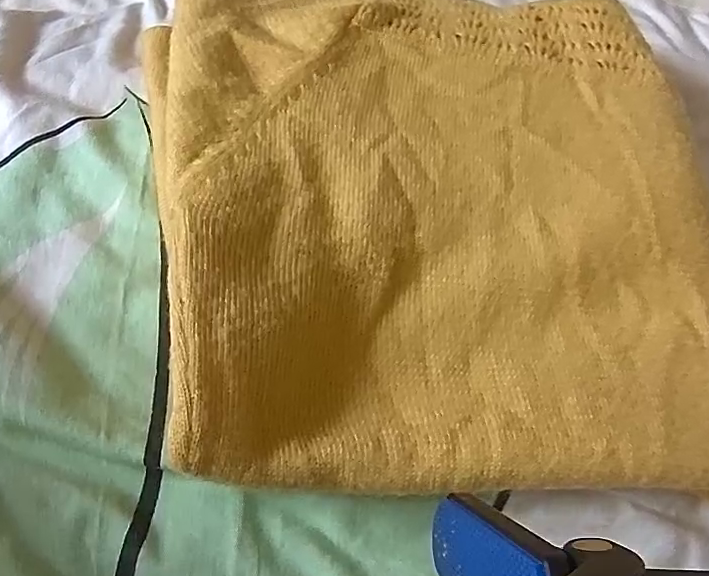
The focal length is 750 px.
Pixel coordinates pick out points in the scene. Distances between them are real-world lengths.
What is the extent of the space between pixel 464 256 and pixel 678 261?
0.084 meters

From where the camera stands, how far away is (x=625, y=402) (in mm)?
214

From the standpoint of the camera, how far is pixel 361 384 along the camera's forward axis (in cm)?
20.7

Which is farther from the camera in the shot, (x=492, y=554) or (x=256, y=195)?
(x=256, y=195)

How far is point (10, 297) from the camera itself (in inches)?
8.82

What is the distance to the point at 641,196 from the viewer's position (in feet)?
0.873

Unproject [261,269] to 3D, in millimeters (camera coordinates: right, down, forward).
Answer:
(-26, -5, 207)

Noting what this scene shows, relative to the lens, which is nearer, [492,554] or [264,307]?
[492,554]

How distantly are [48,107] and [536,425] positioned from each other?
212 millimetres

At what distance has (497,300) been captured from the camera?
9.00 inches

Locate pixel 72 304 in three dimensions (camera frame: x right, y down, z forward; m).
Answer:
(-0.091, 0.005, 0.229)

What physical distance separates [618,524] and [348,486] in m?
0.085

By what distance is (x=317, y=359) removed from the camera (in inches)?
8.02

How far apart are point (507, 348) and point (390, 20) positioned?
0.150 meters

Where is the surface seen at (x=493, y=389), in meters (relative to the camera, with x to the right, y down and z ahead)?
(0.040, 0.028, 0.210)

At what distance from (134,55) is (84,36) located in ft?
0.092

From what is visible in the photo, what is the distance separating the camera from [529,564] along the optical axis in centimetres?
10.4

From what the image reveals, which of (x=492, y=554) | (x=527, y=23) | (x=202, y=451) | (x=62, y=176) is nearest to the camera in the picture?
(x=492, y=554)

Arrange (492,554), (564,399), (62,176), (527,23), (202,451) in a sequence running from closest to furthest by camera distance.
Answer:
(492,554)
(202,451)
(564,399)
(62,176)
(527,23)

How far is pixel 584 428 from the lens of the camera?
0.206m

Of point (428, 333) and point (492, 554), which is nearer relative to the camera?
point (492, 554)

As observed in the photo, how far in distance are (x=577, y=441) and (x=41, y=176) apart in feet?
0.663

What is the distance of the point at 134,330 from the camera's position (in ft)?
0.753
